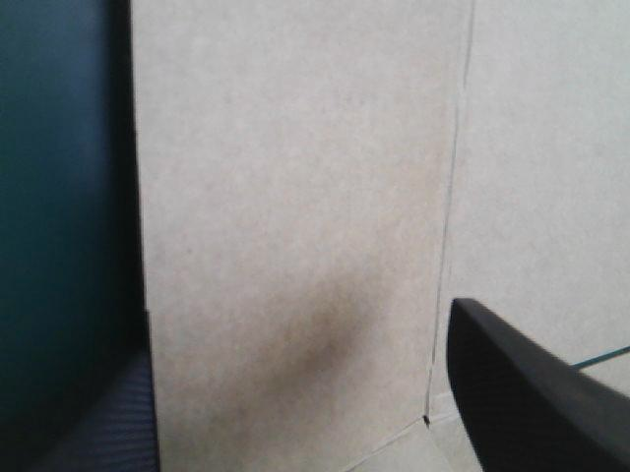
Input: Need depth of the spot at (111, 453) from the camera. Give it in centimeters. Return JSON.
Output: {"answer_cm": 7.9}
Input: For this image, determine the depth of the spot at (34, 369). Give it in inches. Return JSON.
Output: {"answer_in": 4.0}
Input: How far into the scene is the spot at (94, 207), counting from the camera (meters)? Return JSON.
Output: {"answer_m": 0.100}
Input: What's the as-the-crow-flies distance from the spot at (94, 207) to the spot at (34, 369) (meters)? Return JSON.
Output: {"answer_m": 0.036}
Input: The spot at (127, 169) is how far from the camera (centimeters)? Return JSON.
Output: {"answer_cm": 10.1}
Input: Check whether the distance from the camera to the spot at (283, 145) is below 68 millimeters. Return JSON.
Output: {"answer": false}
